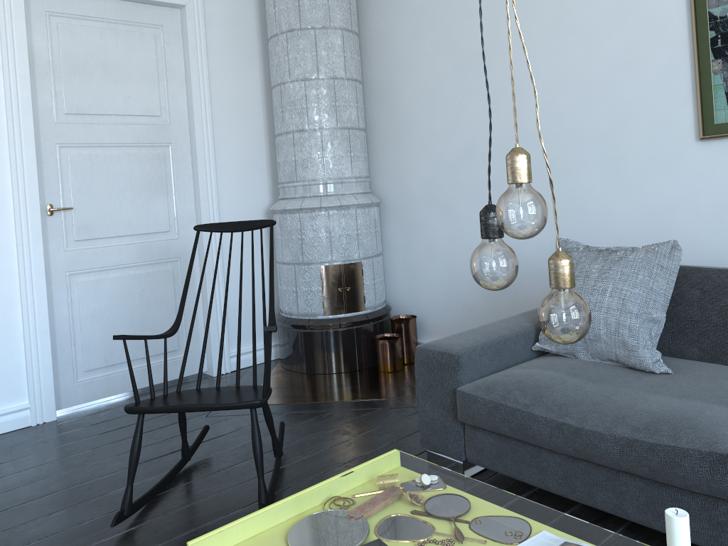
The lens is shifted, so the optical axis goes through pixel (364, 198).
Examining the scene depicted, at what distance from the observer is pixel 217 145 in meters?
4.07

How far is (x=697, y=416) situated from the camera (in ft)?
5.87

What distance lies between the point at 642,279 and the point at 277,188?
2.63m

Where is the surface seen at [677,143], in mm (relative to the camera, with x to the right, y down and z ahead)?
(1391, -241, 2774)

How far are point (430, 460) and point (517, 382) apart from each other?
0.53m

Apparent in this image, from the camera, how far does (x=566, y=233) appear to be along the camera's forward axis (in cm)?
322

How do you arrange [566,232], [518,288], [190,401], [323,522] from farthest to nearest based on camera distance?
[323,522]
[518,288]
[566,232]
[190,401]

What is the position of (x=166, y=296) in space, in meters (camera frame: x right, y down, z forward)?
(-1.22, 0.61, 3.87)

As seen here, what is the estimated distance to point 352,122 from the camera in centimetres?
399

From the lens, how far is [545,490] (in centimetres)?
205

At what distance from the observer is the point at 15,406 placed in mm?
3255

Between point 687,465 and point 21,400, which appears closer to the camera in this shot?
point 687,465

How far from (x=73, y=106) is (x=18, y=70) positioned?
0.34 m

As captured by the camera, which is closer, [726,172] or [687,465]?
[687,465]

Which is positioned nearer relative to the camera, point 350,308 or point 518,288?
point 518,288

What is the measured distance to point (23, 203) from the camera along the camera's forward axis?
329 cm

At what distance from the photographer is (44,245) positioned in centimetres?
342

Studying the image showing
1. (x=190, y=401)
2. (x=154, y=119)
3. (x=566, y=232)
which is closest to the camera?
(x=190, y=401)

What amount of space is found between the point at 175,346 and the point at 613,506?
279cm

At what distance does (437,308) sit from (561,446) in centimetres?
199

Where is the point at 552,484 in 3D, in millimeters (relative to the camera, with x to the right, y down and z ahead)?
(607, 924, 2021)

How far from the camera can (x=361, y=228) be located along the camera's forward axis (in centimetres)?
393

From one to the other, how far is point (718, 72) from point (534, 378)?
4.99ft
